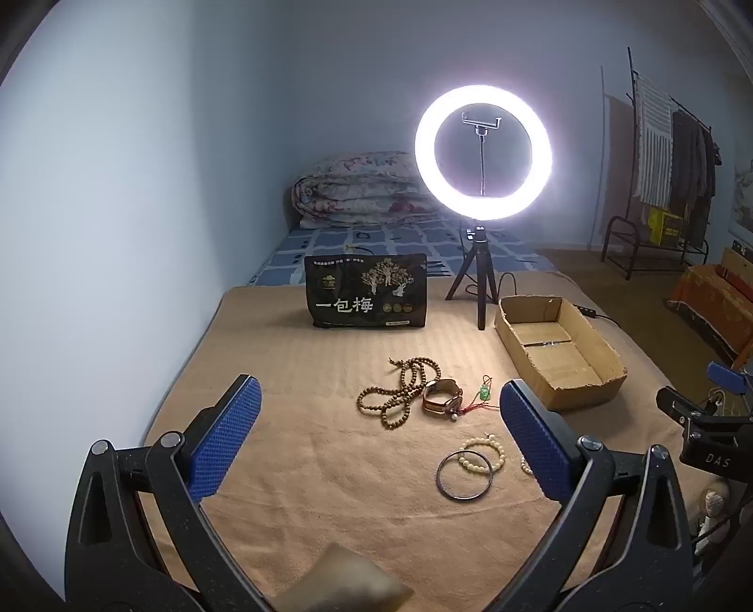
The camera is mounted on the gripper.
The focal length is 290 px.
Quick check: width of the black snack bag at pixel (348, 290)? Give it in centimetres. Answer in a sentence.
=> In reality, the black snack bag at pixel (348, 290) is 14.2 centimetres wide.
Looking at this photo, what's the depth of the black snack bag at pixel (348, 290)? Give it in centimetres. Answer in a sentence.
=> The range from the camera to the black snack bag at pixel (348, 290) is 55.9 centimetres.
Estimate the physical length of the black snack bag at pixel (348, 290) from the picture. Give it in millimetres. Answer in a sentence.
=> The longest visible dimension of the black snack bag at pixel (348, 290) is 233 millimetres.
